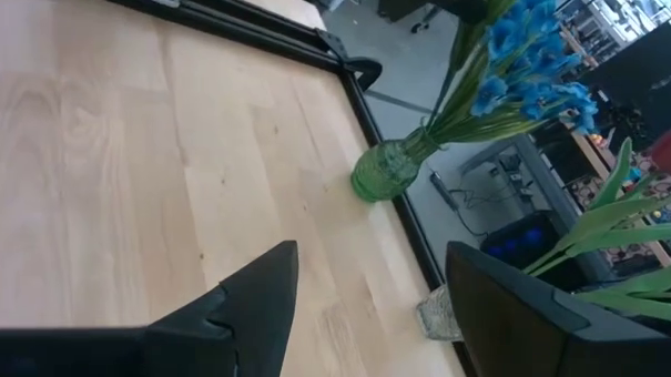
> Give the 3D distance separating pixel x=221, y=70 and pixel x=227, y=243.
0.23 meters
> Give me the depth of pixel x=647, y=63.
3.04 meters
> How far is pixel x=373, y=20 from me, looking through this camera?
3.29 meters
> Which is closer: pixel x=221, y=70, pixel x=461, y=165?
pixel x=221, y=70
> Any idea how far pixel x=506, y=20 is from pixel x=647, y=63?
3.85 meters
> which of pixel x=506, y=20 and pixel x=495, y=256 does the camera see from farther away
pixel x=495, y=256
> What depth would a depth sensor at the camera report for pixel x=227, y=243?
0.34 meters
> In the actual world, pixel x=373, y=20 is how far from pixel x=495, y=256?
2.33 meters
